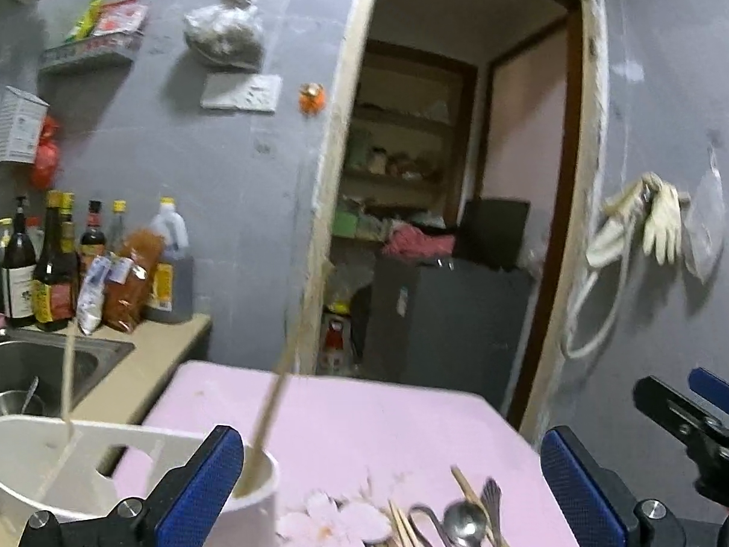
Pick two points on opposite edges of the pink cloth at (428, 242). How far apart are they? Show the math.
True size ≈ 33.8 cm
Opposite edges: (389, 238), (453, 245)
Size in pixels = √((453 - 389)² + (245 - 238)²) = 64 px
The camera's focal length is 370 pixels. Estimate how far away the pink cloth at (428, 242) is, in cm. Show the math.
Distance = focal length · true size / size in pixels = 370 · 33.8 / 64 = 195.4 cm
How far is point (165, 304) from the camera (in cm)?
64.9
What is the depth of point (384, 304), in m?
1.548
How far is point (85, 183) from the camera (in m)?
0.605
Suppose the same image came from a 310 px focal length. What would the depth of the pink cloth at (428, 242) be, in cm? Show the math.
Distance = focal length · true size / size in pixels = 310 · 33.8 / 64 = 163.7 cm
